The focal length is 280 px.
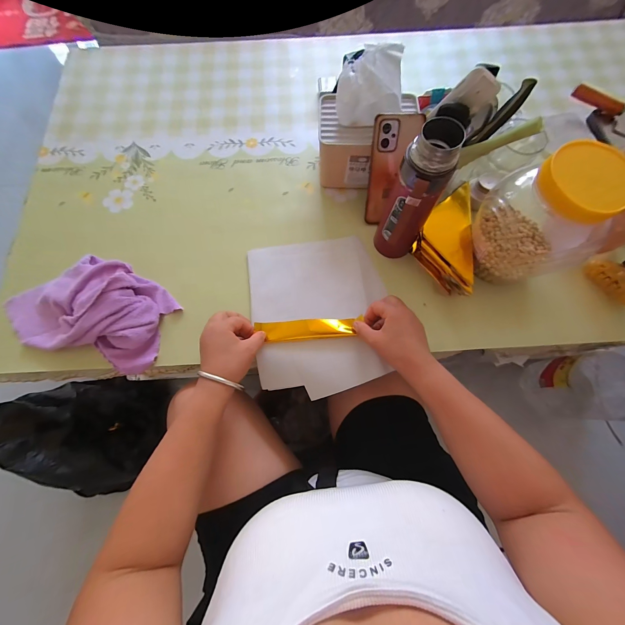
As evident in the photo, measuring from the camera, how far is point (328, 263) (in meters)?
0.480

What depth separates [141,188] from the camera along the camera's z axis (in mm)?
549

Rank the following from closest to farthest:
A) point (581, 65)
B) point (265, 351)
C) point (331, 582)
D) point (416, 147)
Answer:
point (331, 582)
point (416, 147)
point (265, 351)
point (581, 65)

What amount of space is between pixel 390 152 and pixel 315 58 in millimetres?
415

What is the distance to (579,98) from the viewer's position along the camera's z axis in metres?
0.562

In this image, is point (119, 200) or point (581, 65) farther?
point (581, 65)

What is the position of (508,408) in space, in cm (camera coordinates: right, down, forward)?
(67.3, 32.9, 95.6)

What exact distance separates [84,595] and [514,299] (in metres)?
0.651

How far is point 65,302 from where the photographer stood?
1.435ft

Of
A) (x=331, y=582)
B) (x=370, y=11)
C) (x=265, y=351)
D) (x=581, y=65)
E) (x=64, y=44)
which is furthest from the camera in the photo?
(x=64, y=44)

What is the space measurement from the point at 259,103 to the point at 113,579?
2.596 feet

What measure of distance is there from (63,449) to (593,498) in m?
1.499

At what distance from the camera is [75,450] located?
0.691m

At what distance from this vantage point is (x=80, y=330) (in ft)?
1.382

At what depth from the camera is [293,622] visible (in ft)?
0.628

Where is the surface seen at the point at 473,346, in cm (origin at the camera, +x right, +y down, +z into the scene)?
(27.0, 5.7, 46.7)

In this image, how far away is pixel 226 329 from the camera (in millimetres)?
381

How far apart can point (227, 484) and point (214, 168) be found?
0.570 metres

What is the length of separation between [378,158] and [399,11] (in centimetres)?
95.6

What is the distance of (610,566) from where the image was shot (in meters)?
0.224

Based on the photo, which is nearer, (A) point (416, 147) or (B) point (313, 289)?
(A) point (416, 147)

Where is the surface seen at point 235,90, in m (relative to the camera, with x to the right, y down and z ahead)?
(-0.175, -0.503, 0.632)

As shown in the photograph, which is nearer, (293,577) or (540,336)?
(293,577)
